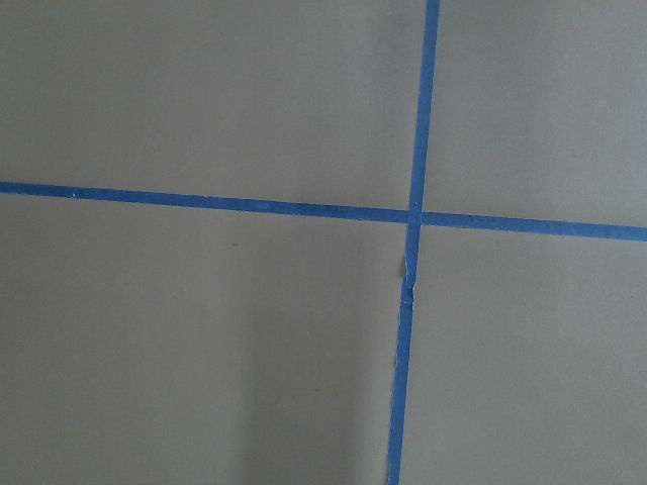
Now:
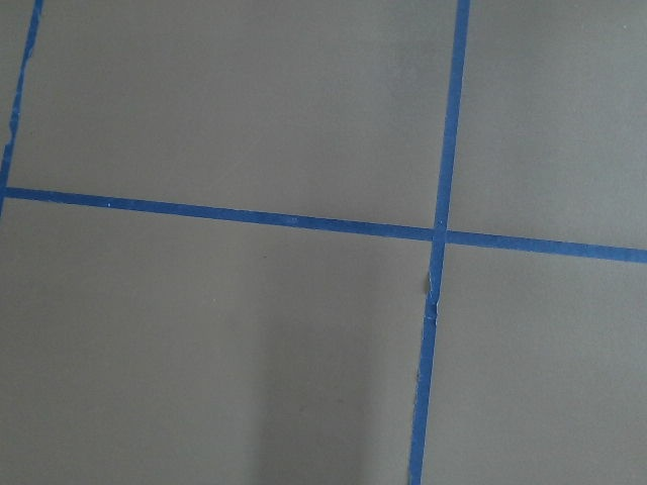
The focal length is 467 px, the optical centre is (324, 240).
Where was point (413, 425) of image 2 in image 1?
[392, 413]
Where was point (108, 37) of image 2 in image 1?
[67, 20]
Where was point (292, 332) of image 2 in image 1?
[266, 321]
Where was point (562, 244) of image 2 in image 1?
[540, 222]
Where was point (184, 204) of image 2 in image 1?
[151, 192]
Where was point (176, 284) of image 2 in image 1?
[145, 275]
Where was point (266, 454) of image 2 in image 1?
[242, 446]
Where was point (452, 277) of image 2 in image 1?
[428, 260]
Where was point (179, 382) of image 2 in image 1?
[151, 376]
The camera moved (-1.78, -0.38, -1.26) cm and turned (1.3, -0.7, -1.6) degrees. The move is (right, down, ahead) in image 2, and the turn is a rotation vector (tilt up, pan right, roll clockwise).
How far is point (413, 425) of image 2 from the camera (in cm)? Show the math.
In image 1: (392, 413)
Lens distortion: small
Without the rotation = (392, 413) rotated by (-1.3, 0.7, 1.6) degrees = (393, 427)
Disparity in x = 393 - 413 = -20 px
Pixels from centre = 393 - 324 = 69 px
Depth = (focal length * move right - pixels from centre * move ahead) / disparity = (467 * (-1.78) - 69 * (-1.26)) / (-20) = (-831.26 - (-86.94)) / (-20) = -744.32 / (-20) = 37.2 cm
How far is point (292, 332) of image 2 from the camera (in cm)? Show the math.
In image 1: (266, 321)
Lens distortion: small
Without the rotation = (266, 321) rotated by (-1.3, 0.7, 1.6) degrees = (269, 330)
Disparity in x = 269 - 292 = -23 px
Pixels from centre = 269 - 324 = -55 px
Depth = (focal length * move right - pixels from centre * move ahead) / disparity = (467 * (-1.78) - (-55) * (-1.26)) / (-23) = (-831.26 - 69.3) / (-23) = -900.56 / (-23) = 39.2 cm
